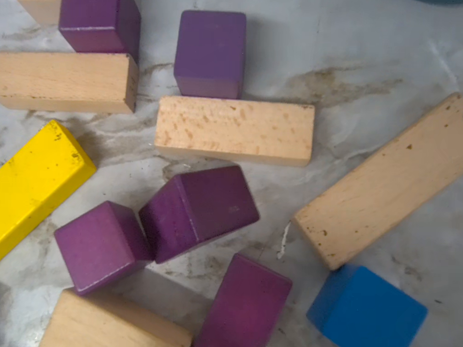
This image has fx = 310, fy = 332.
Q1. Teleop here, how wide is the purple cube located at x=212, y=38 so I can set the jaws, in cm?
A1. 3.0 centimetres

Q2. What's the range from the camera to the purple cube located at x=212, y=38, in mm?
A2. 134 millimetres

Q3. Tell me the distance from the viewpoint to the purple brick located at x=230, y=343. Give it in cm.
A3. 13.6 centimetres

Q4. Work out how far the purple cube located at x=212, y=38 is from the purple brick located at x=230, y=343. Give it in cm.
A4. 12.5 centimetres

